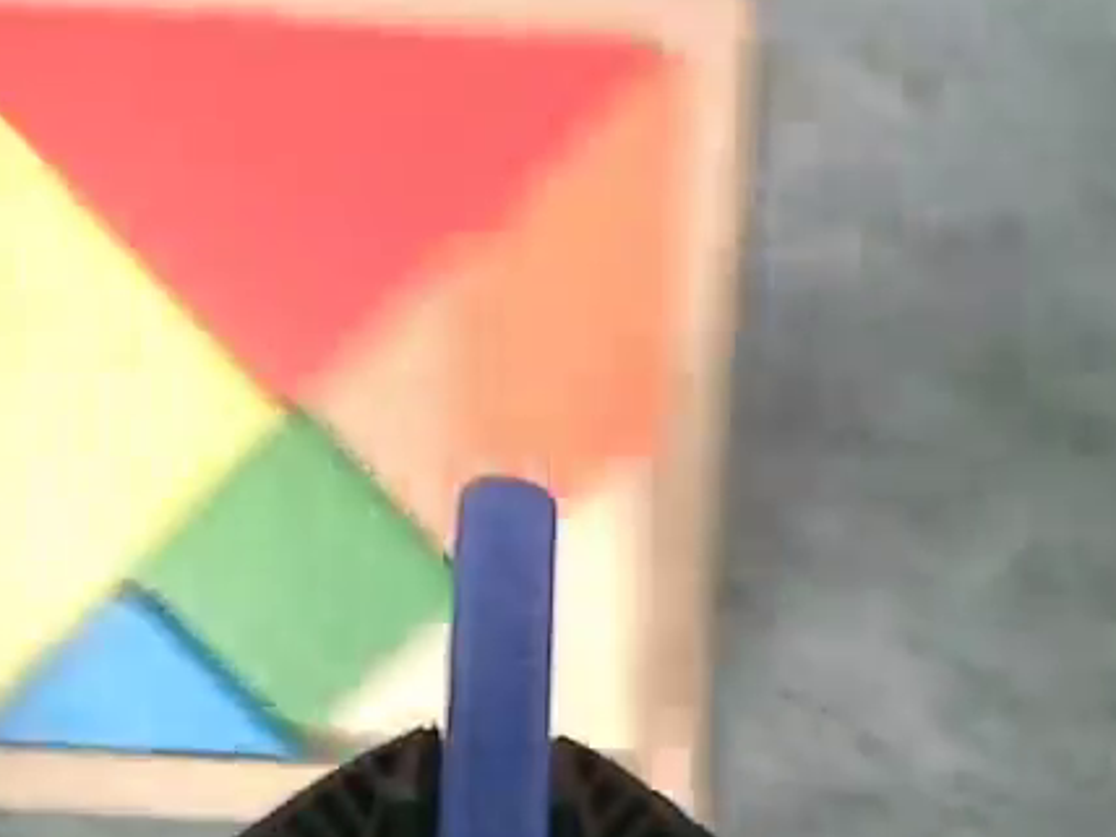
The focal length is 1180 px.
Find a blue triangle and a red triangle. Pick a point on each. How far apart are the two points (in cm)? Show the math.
Blue triangle: at (129, 684), depth ~ 18.8 cm
Red triangle: at (280, 162), depth ~ 17.1 cm
Difference in the image plane ~ 8.2 cm
Depth difference = 18.8 - 17.1 = 1.7 cm
Distance = sqrt(difference in the image plane**2 + depth difference**2) = sqrt(8.2**2 + 1.7**2) = 8.4 cm
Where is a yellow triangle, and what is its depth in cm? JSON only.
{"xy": [84, 413], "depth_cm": 18.1}
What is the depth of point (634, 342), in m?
0.175
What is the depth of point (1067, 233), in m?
0.171
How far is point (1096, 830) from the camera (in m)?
0.197
